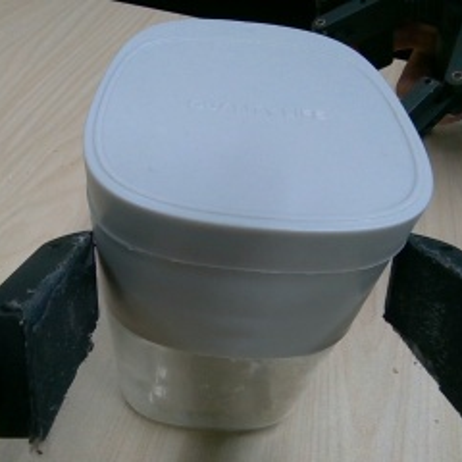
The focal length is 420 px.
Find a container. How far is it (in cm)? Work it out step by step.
Position in the image: (251, 193)
Opposite edges: (93, 225), (414, 225)
Apparent size = 414 - 93 = 321 px
Actual size ≈ 6.4 cm
Distance = focal length × actual size / apparent size = 420 × 6.4 / 321 = 8.4 cm
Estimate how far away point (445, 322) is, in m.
0.080
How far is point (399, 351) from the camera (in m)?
0.184
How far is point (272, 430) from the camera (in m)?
0.157
